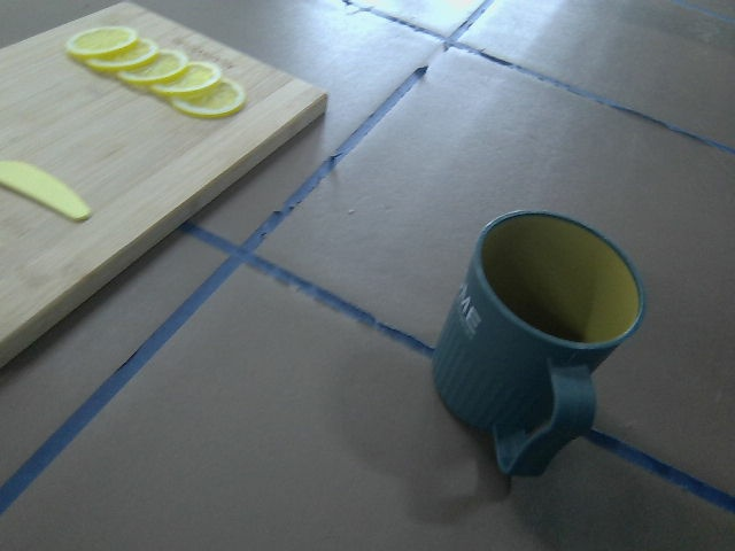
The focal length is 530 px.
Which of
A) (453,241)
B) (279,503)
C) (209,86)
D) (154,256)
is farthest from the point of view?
(209,86)

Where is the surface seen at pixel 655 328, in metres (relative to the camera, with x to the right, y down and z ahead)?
(0.196, 0.034, 0.365)

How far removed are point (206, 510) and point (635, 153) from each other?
1.574 ft

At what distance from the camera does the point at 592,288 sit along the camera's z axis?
0.285 metres

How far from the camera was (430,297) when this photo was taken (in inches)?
13.98

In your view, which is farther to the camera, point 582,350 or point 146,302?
point 146,302

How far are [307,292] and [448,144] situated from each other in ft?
0.705

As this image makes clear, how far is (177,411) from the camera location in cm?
27.8

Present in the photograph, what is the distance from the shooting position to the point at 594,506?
277 mm

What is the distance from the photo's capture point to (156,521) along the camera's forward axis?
9.55 inches

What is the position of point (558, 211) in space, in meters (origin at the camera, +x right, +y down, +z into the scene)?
(0.155, -0.054, 0.434)

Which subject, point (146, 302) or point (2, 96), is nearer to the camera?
point (146, 302)

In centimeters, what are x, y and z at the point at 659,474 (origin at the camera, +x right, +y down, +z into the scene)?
(16.1, 10.8, 29.4)

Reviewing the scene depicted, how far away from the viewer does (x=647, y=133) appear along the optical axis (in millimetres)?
538

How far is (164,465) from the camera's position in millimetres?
259

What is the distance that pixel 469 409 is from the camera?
0.286 meters

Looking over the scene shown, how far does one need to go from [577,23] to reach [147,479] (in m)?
0.725

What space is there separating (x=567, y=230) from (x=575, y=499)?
5.54 inches

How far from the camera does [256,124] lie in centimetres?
42.4

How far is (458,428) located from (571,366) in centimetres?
8.6

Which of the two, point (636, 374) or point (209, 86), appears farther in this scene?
point (209, 86)

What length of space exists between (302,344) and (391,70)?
34.4cm

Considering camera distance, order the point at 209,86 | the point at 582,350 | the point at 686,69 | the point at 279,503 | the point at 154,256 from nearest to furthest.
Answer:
the point at 582,350, the point at 279,503, the point at 154,256, the point at 209,86, the point at 686,69
